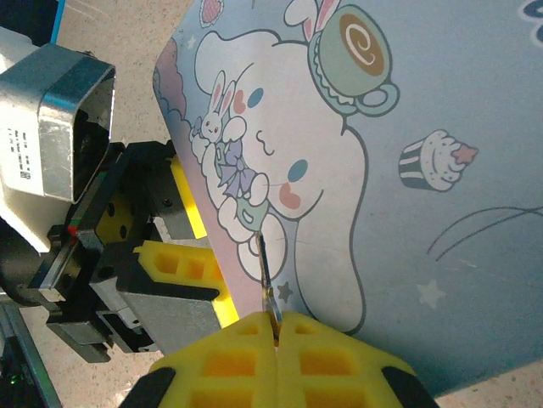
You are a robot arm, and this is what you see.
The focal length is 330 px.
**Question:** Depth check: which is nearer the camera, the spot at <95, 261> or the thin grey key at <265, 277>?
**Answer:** thin grey key at <265, 277>

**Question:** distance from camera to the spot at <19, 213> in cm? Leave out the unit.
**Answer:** 12.7

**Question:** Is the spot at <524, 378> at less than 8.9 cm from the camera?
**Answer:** No

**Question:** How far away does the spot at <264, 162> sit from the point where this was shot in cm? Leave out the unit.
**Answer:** 10.9

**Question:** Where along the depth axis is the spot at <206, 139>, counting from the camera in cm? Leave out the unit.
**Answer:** 12.9

